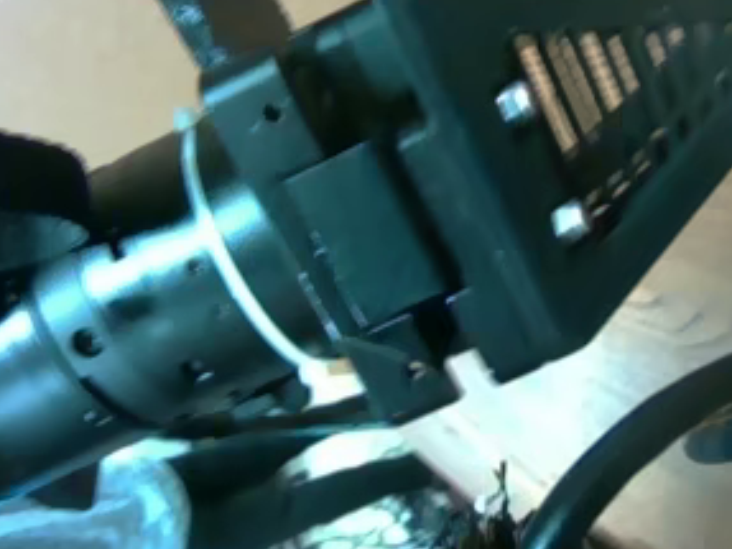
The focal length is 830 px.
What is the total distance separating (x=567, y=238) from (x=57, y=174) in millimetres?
98

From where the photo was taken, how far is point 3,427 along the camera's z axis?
176 millimetres

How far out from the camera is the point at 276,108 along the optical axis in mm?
124

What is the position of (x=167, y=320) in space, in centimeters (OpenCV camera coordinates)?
(-3.5, 0.8, 16.3)

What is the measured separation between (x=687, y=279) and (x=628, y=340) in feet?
0.25

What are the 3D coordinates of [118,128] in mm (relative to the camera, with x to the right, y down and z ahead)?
(-225, -137, 833)

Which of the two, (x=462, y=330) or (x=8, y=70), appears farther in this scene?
(x=8, y=70)

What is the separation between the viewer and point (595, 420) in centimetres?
61.0

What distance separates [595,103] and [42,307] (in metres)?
0.11

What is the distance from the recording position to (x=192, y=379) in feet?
0.56

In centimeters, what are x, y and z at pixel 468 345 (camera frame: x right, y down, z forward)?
(1.7, 1.2, 13.7)

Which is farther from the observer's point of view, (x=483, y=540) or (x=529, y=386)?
(x=529, y=386)

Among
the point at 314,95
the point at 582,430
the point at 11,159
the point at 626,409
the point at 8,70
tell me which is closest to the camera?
the point at 314,95

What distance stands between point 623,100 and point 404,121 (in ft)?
0.13

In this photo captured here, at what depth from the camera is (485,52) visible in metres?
0.12

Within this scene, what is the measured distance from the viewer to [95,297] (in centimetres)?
16.5

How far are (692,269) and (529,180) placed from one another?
1.354 ft

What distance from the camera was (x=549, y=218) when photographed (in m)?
0.13

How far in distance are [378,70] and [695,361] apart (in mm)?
438

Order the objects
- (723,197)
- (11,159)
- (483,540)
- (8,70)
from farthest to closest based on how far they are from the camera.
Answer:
1. (8,70)
2. (723,197)
3. (11,159)
4. (483,540)

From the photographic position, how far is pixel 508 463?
2.394 ft

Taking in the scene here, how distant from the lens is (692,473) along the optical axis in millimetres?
518

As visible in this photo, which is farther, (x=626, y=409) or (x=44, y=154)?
(x=626, y=409)
